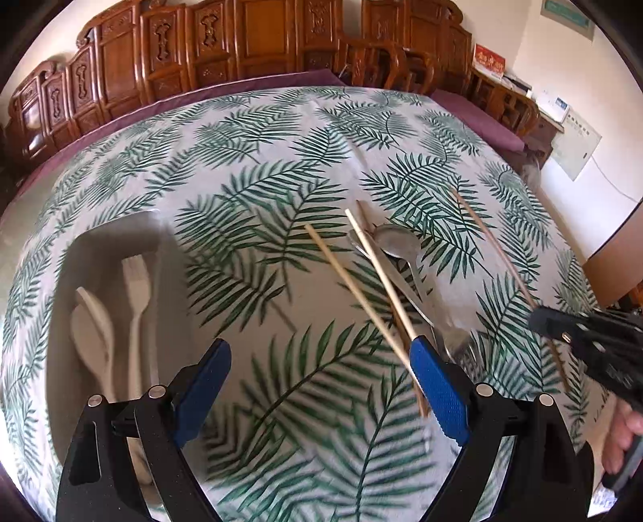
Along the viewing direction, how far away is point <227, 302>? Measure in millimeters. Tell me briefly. Measured from the camera, point <227, 302> is 183 millimeters away.
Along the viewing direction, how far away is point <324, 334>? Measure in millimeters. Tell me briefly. Measured from the camera, point <324, 334> is 177 millimeters away.
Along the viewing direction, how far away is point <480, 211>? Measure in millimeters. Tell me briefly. Measured from the camera, point <480, 211> is 267 millimeters away.
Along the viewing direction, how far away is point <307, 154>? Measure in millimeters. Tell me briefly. Measured from the camera, point <307, 154> is 290 millimeters away.
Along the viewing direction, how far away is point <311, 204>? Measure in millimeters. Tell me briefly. Measured from the camera, point <311, 204> is 241 millimeters away.
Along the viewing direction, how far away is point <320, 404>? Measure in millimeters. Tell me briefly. Measured from the camera, point <320, 404> is 151 millimeters away.
